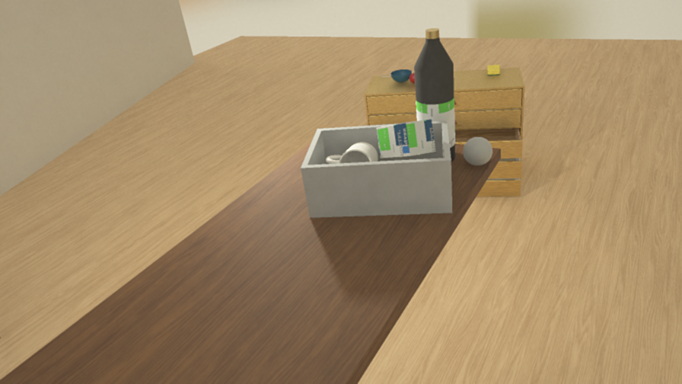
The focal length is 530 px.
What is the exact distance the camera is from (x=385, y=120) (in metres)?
2.843

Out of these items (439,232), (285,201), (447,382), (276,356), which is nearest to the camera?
(276,356)

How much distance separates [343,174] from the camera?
3.497ft

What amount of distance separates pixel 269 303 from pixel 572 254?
1797 mm

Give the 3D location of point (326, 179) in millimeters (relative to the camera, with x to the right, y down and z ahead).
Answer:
(-30, -26, 1077)

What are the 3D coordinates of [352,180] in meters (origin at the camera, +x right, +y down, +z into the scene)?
(0.024, -0.024, 1.069)

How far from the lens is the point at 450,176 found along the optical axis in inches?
40.79

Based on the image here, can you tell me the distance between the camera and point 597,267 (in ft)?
7.236

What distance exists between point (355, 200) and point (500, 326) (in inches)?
45.96

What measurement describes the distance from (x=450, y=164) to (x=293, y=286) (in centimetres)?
38.0

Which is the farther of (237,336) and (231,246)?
(231,246)

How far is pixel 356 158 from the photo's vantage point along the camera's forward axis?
1.223m

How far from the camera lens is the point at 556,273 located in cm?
220.4

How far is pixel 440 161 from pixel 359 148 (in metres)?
0.182

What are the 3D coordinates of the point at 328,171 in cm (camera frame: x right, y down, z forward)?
(-2.5, -4.1, 106.7)

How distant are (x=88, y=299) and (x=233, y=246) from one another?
5.641ft

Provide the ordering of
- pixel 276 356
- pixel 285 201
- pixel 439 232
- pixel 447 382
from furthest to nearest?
pixel 447 382 > pixel 285 201 > pixel 439 232 > pixel 276 356

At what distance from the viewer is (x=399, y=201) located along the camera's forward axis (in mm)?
1080

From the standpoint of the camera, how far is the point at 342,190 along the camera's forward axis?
1.084 metres

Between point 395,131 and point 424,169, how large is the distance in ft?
0.389

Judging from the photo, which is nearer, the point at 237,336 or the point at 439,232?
the point at 237,336

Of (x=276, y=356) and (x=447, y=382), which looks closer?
(x=276, y=356)

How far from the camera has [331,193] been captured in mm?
1091
